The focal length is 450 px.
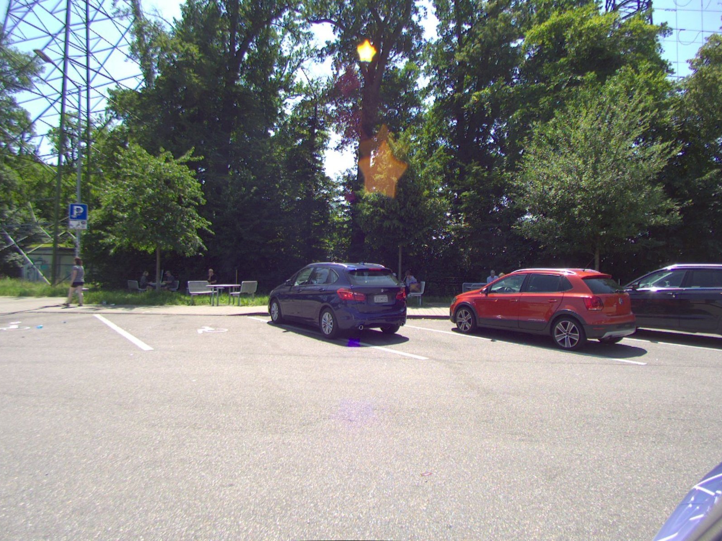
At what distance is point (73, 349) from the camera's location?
769 centimetres

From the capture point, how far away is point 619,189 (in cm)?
1644

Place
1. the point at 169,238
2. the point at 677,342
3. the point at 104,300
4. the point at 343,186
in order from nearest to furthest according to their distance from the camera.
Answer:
the point at 677,342
the point at 104,300
the point at 169,238
the point at 343,186

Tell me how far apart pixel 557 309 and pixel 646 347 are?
176 cm

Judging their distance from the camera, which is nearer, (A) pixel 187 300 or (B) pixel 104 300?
(B) pixel 104 300

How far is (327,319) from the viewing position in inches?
367

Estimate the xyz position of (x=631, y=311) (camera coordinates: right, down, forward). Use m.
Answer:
(5.09, 0.74, 8.59)

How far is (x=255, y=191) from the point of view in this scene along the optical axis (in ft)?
89.7

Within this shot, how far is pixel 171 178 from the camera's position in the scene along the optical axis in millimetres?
18494

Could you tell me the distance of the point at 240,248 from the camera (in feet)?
88.1

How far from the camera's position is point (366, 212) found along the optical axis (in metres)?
18.1

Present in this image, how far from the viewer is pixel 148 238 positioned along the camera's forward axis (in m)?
18.2

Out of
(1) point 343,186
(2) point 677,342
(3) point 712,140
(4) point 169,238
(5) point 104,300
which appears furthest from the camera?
(1) point 343,186

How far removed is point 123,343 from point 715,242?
22.3 meters

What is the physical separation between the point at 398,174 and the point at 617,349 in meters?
12.4

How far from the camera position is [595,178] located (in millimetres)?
16471

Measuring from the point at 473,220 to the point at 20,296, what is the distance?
2302cm

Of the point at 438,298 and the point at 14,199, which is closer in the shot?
the point at 438,298

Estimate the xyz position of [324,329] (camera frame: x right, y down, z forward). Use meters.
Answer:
(-0.79, 1.20, 9.48)

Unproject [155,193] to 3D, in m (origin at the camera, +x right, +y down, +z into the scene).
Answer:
(-8.21, -2.96, 17.66)

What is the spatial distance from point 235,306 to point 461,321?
8413 mm

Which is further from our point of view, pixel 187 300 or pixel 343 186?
pixel 343 186

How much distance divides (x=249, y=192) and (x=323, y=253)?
6.27 m
